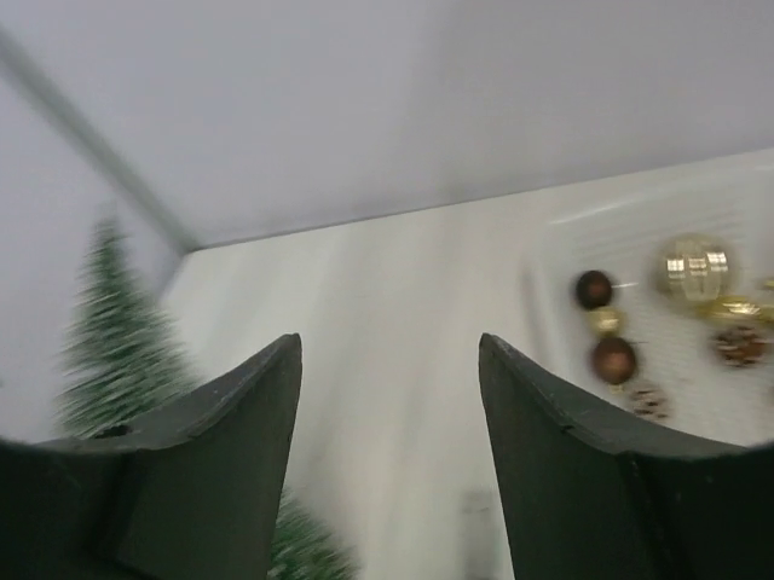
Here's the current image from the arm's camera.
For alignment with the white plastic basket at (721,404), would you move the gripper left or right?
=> right
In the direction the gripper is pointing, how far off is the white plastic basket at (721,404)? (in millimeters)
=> 106
